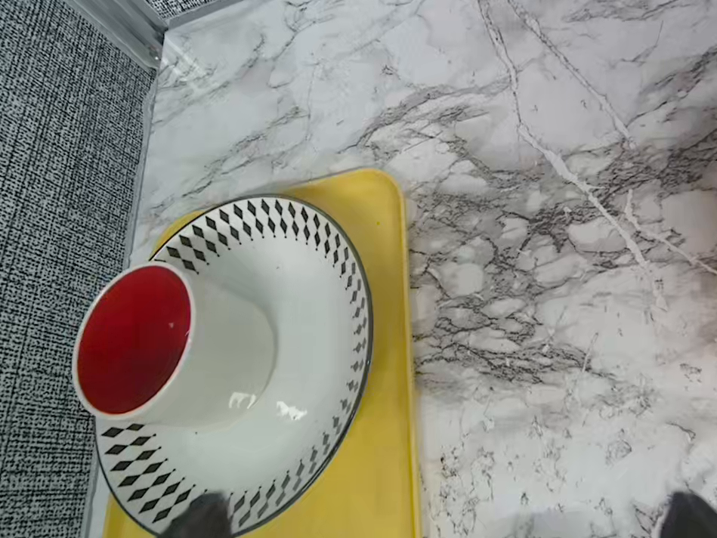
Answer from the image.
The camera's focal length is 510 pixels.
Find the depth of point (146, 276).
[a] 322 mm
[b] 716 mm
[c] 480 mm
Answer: [a] 322 mm
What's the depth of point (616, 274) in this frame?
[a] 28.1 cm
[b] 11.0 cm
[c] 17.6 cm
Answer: [a] 28.1 cm
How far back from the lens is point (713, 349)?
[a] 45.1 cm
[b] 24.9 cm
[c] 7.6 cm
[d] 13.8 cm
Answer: [b] 24.9 cm
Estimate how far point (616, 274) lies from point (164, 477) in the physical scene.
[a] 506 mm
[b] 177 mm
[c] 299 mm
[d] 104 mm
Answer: [c] 299 mm
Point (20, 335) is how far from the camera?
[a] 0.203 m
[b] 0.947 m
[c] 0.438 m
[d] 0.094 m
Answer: [c] 0.438 m
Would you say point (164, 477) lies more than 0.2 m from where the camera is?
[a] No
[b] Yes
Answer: [b] Yes
